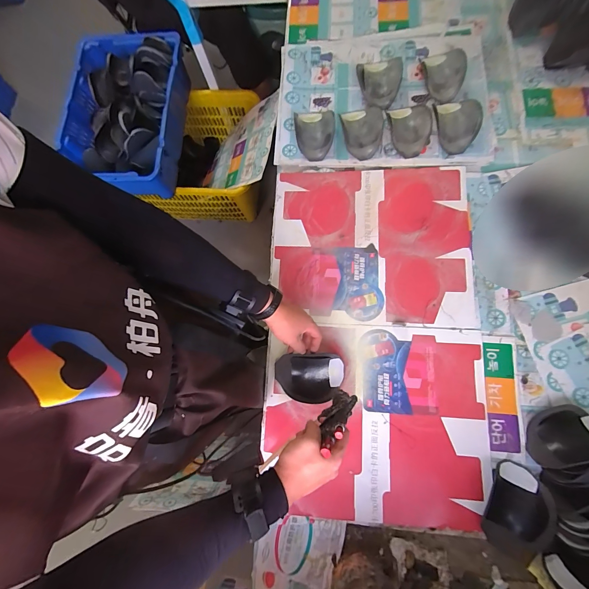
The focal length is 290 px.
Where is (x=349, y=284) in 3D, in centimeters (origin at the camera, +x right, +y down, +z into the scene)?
(13.0, -2.4, 68.7)

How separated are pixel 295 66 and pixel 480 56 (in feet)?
1.750

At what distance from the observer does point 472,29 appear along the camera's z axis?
843 millimetres

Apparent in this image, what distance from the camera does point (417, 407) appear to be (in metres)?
0.624

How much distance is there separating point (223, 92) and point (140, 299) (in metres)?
1.415

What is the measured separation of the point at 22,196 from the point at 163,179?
106.0 centimetres

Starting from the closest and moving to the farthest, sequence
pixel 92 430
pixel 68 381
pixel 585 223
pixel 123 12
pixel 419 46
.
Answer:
pixel 68 381, pixel 92 430, pixel 585 223, pixel 419 46, pixel 123 12

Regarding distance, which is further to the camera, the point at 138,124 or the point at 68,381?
the point at 138,124

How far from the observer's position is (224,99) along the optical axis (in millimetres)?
1362

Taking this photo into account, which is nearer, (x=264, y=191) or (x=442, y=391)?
(x=442, y=391)

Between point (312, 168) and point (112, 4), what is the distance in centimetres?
151.9

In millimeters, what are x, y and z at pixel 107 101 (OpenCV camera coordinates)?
(-810, -839, 1257)

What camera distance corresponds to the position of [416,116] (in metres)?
0.748

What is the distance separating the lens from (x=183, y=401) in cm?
37.0

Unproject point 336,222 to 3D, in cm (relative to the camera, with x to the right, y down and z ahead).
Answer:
(10.4, -18.1, 72.2)

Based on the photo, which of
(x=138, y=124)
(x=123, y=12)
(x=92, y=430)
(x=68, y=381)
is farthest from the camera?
(x=123, y=12)

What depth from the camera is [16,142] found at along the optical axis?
9.33 inches

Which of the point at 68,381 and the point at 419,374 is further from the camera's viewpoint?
the point at 419,374

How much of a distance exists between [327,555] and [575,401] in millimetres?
602

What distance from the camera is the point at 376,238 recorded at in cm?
70.6

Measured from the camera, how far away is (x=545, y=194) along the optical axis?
54.7 centimetres

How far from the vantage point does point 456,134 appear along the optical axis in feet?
2.431

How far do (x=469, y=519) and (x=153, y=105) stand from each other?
1.694 metres
